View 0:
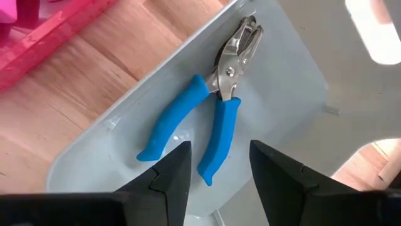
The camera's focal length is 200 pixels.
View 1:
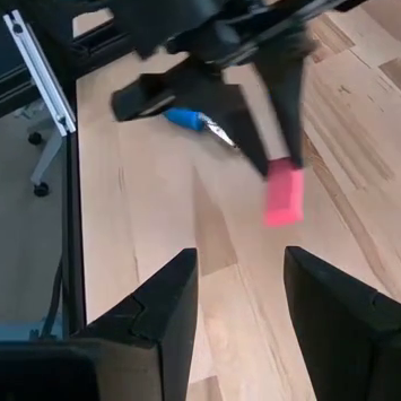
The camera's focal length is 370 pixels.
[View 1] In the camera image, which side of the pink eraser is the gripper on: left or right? Left
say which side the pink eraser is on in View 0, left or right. Left
